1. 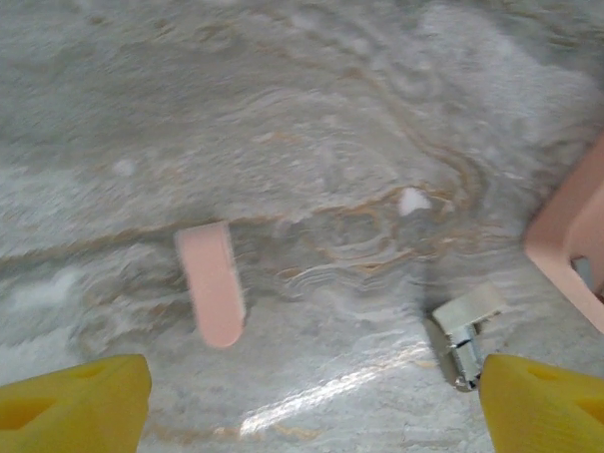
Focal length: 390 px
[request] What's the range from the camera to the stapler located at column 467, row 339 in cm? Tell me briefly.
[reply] Looks like 25.1 cm.
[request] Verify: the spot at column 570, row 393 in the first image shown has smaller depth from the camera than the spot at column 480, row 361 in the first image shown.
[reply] Yep.
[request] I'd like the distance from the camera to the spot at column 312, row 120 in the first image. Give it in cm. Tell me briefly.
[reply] About 24.5 cm.
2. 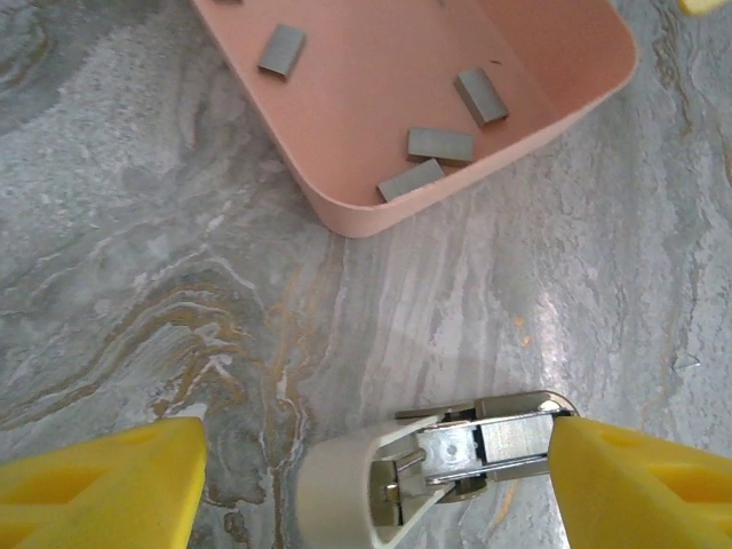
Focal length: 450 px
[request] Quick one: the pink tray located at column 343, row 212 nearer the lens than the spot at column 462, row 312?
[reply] Yep.
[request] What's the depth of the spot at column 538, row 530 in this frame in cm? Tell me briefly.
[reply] Roughly 15.2 cm from the viewpoint.
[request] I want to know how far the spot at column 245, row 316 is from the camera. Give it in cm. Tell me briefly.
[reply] Estimated at 16.2 cm.
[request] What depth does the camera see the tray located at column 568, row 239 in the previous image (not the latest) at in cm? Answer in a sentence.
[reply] That's 23.4 cm.
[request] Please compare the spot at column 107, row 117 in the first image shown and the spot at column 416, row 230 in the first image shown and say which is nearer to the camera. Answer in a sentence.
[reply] The spot at column 107, row 117 in the first image shown is in front.
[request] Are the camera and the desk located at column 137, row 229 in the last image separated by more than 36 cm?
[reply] Nope.
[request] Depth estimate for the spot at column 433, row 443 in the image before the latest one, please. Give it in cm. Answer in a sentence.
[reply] Its depth is about 27.1 cm.
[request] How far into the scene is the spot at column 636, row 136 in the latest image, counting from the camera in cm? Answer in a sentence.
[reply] I'd say 20.0 cm.
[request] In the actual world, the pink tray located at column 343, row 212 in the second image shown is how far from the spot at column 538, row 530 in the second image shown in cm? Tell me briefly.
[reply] Straight line: 12.6 cm.
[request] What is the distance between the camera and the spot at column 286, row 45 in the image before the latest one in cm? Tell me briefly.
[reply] Depth: 24.0 cm.
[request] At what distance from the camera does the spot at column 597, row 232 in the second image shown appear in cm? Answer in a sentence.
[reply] I'd say 18.5 cm.
